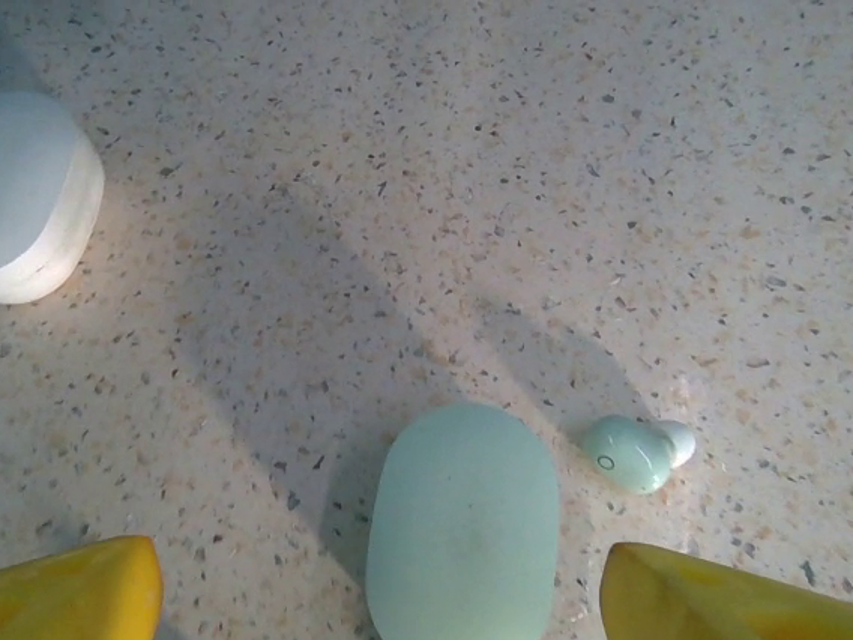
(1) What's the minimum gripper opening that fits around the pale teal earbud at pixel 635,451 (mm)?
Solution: 19 mm
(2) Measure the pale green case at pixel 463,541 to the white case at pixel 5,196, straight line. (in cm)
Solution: 14 cm
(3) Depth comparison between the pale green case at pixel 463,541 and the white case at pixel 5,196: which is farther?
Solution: the white case
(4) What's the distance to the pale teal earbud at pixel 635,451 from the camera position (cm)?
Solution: 14 cm
